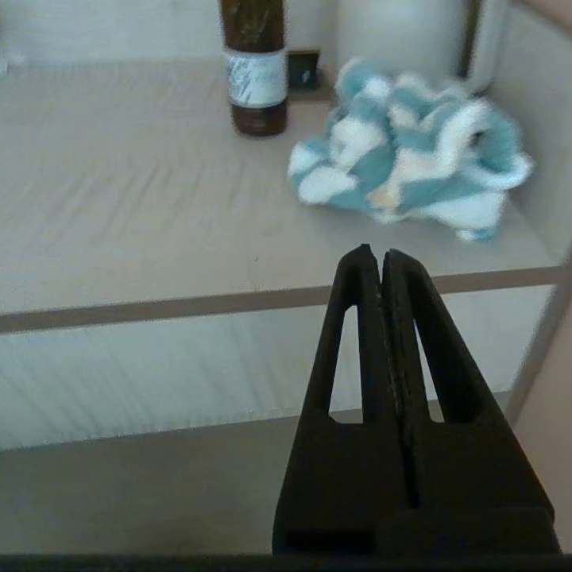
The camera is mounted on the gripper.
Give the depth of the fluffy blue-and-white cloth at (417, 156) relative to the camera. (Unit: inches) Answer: Approximately 14.9 in.
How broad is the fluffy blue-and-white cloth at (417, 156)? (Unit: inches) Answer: Best guess: 6.6 in.
